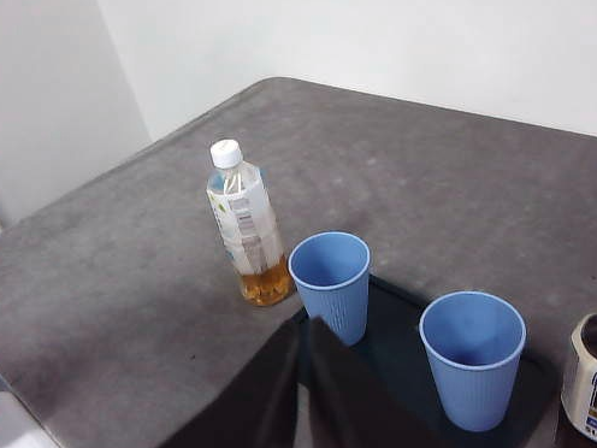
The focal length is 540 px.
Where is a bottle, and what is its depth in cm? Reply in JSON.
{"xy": [236, 190], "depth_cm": 57.7}
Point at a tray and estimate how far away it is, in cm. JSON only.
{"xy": [391, 349], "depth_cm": 57.5}
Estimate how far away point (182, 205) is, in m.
0.871
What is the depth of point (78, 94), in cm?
152.7
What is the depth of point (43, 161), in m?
1.504
